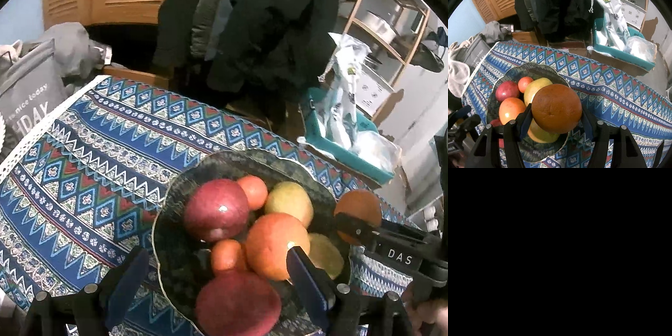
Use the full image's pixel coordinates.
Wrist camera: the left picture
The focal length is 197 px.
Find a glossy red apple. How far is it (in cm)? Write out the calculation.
Location: (216, 209)
Edges: (183, 219), (248, 201)
Span in pixels = sqrt((248 - 183)**2 + (219 - 201)**2) = 67 px
Physical span ~ 7.0 cm
Depth = focal length * physical span / span in pixels = 197 * 7.0 / 67 = 20.6 cm
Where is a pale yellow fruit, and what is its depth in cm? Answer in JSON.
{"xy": [326, 254], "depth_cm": 18.4}
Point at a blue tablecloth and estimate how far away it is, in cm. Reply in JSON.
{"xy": [90, 170], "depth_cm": 23.7}
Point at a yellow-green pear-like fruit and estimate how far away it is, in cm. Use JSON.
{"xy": [289, 201], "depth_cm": 21.4}
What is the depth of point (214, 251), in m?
0.198
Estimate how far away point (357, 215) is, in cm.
17.1
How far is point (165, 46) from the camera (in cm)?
41.2
